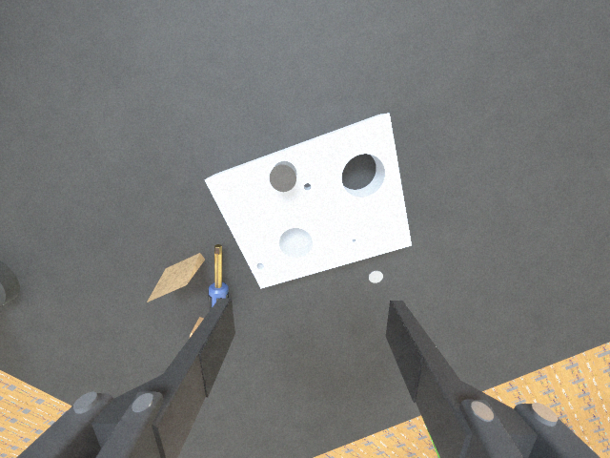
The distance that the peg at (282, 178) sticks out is 0.023 meters.
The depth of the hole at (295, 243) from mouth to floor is 0.023 meters.
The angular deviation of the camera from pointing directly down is 24 degrees.
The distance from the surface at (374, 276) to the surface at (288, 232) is 0.136 meters.
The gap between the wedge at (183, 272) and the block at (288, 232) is 0.066 meters.
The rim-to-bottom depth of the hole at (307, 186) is 0.013 meters.
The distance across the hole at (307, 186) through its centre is 0.008 meters.
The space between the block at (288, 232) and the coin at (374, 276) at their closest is 0.044 meters.
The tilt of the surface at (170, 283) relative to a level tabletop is 78 degrees.
